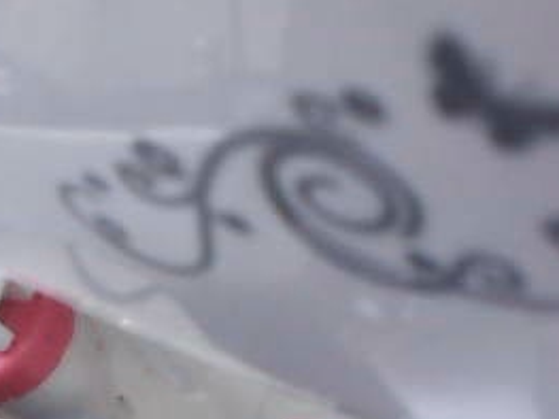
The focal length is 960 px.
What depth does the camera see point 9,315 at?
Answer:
Somewhere near 16.4 cm.
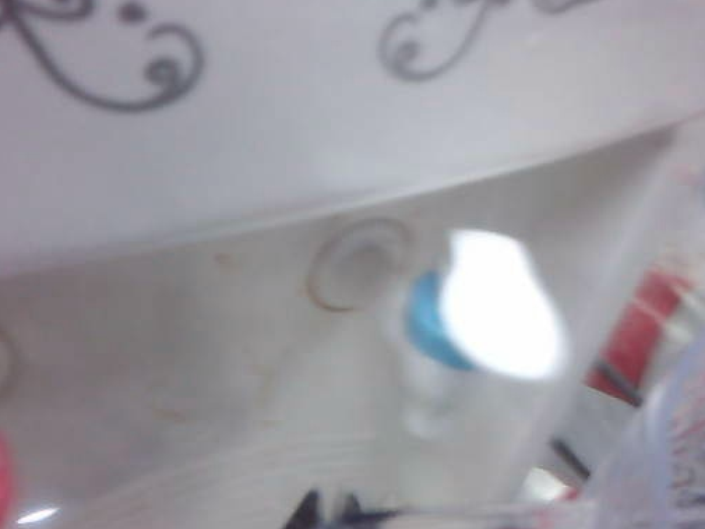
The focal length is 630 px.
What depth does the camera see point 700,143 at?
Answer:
Somewhere near 15.9 cm.
